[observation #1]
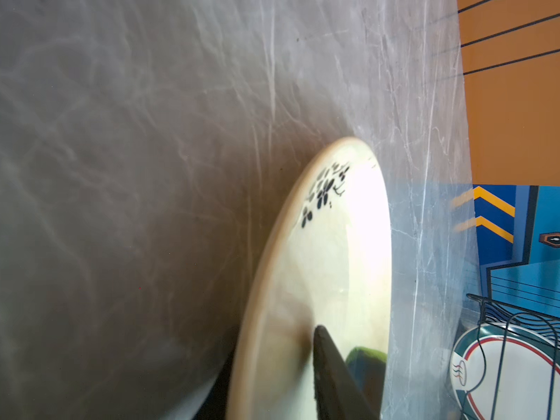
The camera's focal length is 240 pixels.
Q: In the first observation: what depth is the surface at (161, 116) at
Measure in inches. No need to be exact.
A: 3 in
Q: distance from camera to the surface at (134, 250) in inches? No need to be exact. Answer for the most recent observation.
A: 3 in
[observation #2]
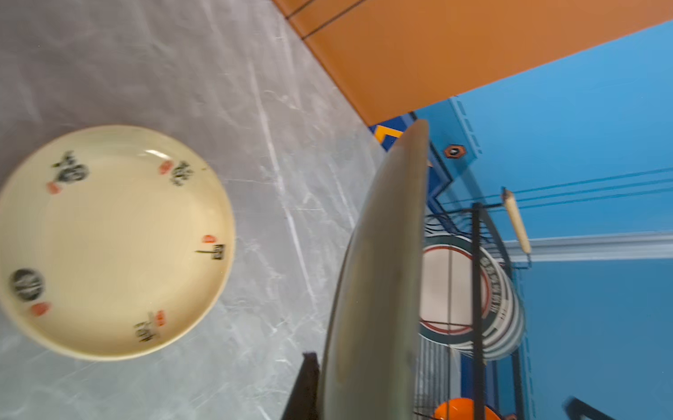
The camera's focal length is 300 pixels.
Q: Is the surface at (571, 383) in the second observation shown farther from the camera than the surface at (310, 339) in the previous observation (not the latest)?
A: yes
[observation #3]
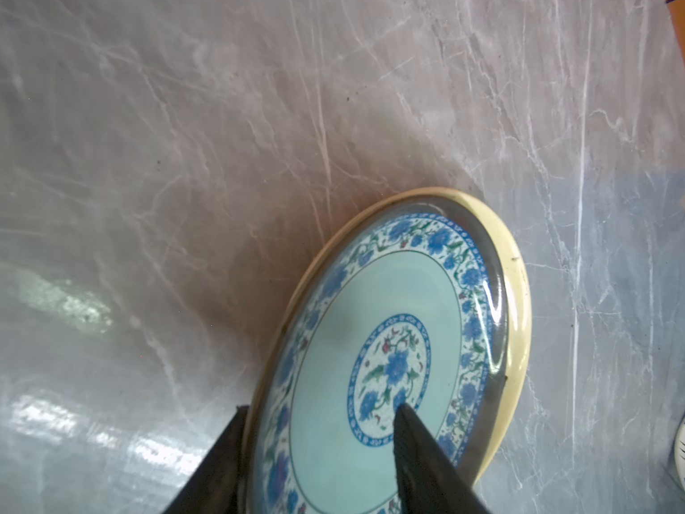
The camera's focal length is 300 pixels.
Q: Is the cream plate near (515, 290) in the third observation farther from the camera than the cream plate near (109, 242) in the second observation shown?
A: no
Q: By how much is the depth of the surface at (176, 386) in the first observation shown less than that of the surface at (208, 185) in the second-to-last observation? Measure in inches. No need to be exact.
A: 7 in
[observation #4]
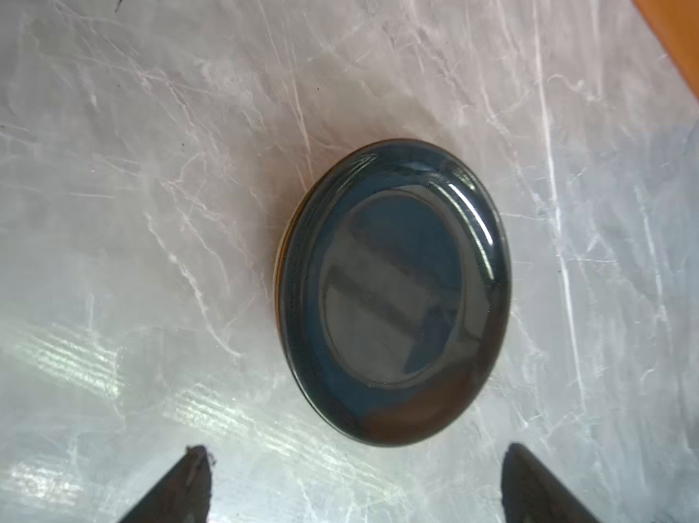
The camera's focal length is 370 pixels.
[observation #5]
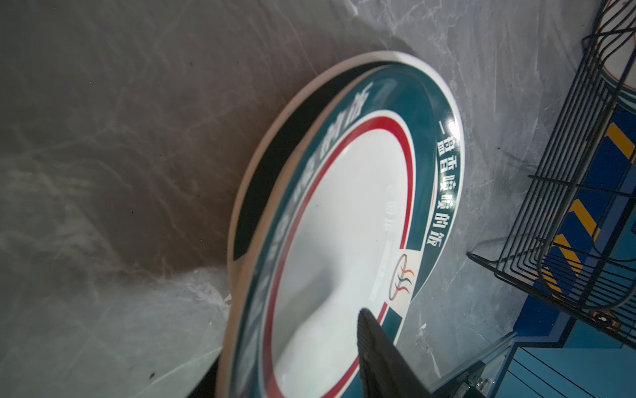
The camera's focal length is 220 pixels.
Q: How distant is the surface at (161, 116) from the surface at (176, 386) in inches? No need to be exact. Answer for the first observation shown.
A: 3 in
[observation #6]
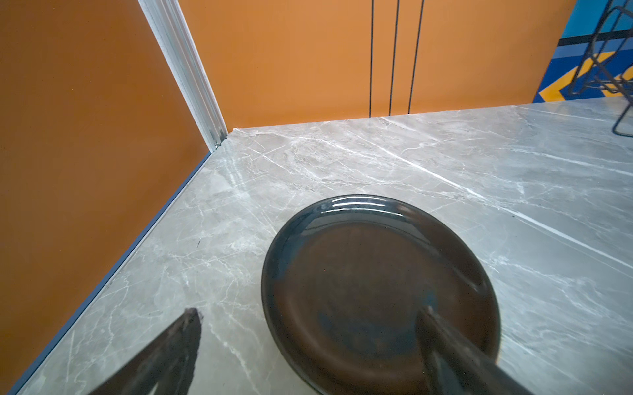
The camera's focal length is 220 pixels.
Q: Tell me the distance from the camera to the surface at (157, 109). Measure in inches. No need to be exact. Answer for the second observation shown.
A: 10 in
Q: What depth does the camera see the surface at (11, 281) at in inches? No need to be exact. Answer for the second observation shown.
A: 6 in
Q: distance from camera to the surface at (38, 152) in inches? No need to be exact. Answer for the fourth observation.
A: 7 in
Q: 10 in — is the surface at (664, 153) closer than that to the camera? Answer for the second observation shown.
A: no
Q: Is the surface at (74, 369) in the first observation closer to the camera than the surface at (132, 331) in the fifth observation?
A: yes
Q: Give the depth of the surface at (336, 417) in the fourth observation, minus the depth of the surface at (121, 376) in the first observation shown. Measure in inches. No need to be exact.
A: 4 in
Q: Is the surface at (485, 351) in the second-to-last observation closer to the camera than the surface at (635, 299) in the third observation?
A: no
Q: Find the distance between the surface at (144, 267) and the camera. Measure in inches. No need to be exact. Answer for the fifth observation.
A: 4 in
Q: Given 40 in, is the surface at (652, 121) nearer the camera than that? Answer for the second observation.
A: yes
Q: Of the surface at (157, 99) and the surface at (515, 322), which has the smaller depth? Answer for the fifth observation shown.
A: the surface at (157, 99)
